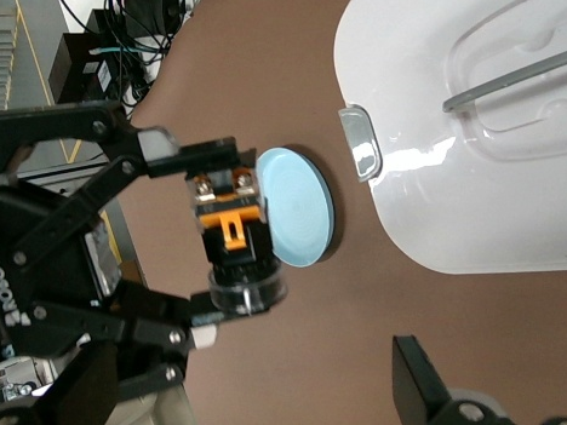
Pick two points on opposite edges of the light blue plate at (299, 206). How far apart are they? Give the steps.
Actual span ≈ 17.4 cm
Edge pixels: (286, 149), (311, 263)
Apparent span = √((311 - 286)² + (263 - 149)²) = 117 px
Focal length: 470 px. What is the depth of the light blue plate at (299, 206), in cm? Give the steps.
Depth = focal length · actual span / apparent span = 470 · 17.4 / 117 = 69.9 cm
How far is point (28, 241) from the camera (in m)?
0.212
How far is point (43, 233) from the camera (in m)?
0.212
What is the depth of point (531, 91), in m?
0.290
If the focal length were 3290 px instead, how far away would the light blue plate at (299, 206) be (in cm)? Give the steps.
Depth = focal length · actual span / apparent span = 3290 · 17.4 / 117 = 489.3 cm
